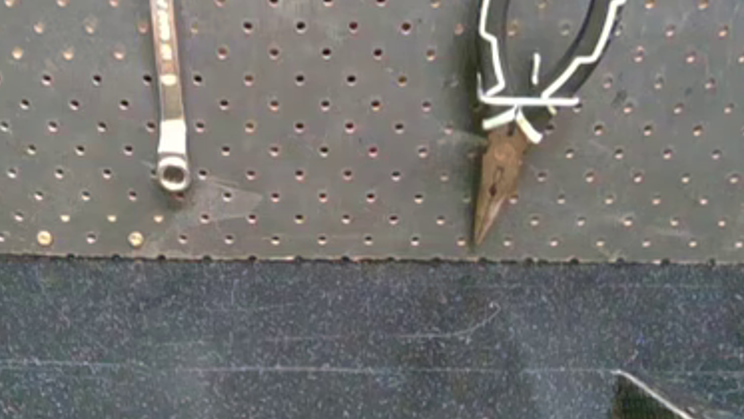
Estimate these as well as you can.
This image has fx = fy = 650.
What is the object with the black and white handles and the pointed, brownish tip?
It is a pair of needle-nose pliers.
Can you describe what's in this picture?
A wrench and a pair of needle-nose pliers are set against a grey board full of small holes, with a dark, speckled, scratched surface below.
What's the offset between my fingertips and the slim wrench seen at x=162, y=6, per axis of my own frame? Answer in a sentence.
2.8 in to the left, 0.4 in up and 9.2 in forward to get there.
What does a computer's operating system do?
It manages the computer's hardware and lets other programs run on it.
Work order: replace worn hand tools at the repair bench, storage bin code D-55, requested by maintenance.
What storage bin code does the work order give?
Bin code D-55
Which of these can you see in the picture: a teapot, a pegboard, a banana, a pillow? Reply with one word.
Pegboard
